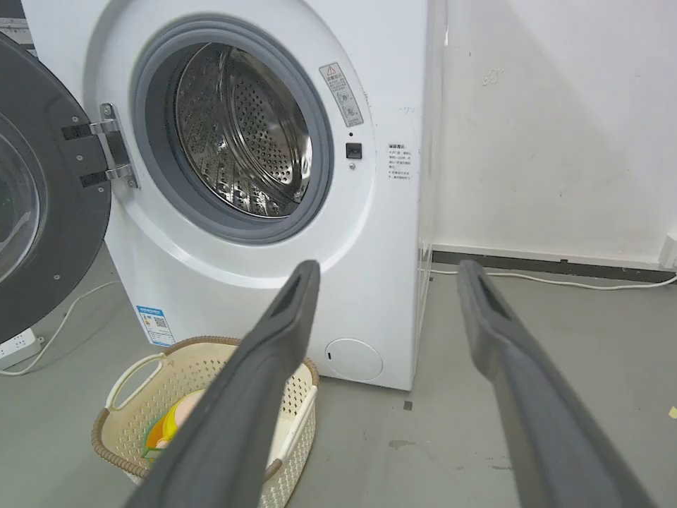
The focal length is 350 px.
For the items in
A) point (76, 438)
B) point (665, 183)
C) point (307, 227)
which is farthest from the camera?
point (665, 183)

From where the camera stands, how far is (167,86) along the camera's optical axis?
1.894ft

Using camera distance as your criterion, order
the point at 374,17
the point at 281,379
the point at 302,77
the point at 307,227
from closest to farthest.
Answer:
the point at 281,379 → the point at 374,17 → the point at 302,77 → the point at 307,227

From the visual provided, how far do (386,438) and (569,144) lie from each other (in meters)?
0.82

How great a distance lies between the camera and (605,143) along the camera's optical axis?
781 mm

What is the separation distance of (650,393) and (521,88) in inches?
28.85

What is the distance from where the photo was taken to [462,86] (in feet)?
2.74

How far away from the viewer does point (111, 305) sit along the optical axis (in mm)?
1059

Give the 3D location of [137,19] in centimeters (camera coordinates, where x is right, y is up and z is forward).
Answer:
(-27.8, 32.6, 49.6)

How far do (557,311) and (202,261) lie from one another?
85.3 cm

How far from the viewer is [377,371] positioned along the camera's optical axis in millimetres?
652

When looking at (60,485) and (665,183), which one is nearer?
(60,485)

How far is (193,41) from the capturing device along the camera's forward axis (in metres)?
0.48

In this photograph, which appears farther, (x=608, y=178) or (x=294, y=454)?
(x=608, y=178)

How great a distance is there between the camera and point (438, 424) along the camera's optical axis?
62.0 centimetres

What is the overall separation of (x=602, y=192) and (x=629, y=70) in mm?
294

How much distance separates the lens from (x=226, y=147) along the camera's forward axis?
0.75 metres

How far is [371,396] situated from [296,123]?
0.62 meters

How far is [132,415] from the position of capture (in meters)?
0.58

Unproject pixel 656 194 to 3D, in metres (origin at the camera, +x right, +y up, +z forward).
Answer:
(0.826, 0.156, 0.790)

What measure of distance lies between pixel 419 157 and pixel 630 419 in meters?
0.63

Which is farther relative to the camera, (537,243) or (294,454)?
(537,243)

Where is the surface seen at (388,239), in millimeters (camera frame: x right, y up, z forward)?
(75, 22, 506)
